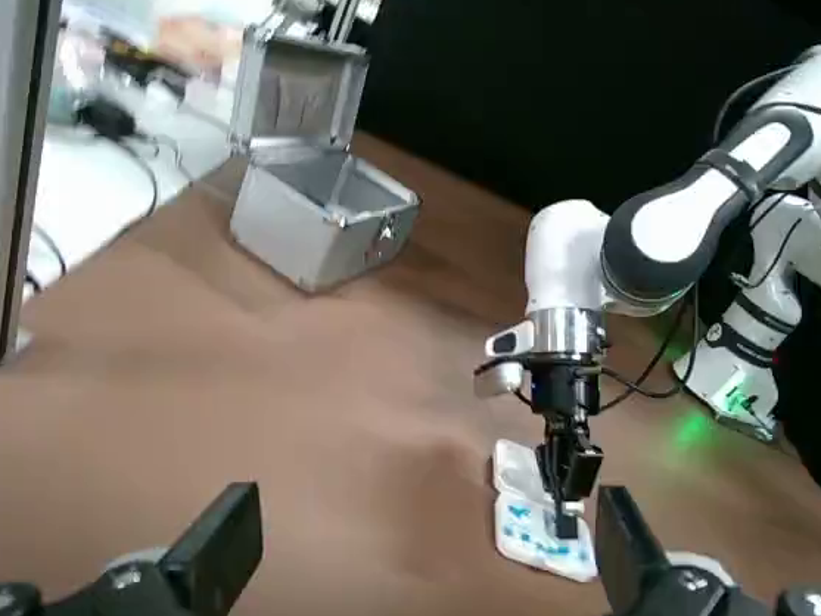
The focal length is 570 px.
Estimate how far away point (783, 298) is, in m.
1.005
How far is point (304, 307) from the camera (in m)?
0.757
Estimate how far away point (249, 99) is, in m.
0.735
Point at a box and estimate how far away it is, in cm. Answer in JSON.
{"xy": [320, 214], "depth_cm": 72.8}
